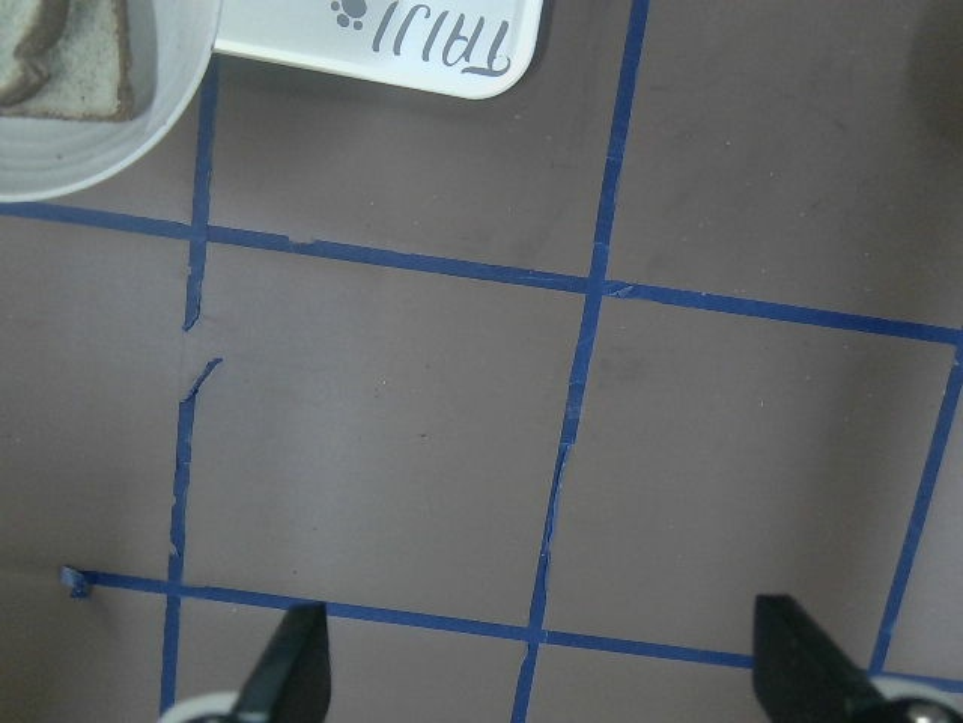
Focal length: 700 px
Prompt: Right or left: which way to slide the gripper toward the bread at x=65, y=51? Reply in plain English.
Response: For the bread at x=65, y=51, it's left.

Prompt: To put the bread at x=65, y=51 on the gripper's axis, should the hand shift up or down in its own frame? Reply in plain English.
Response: Move the gripper up.

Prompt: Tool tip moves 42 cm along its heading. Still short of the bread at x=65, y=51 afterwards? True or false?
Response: False.

